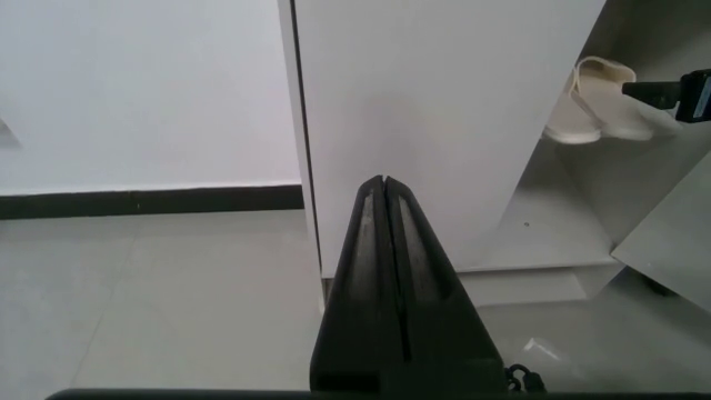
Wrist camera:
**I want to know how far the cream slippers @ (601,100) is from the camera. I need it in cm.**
Approx. 37.1 cm.

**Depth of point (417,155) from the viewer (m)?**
Approx. 0.292 m.

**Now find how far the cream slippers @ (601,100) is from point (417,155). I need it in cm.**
Approx. 23.4 cm.

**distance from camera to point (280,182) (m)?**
Approx. 0.587 m.

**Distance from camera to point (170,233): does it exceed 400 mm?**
Yes.

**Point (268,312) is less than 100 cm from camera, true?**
Yes.

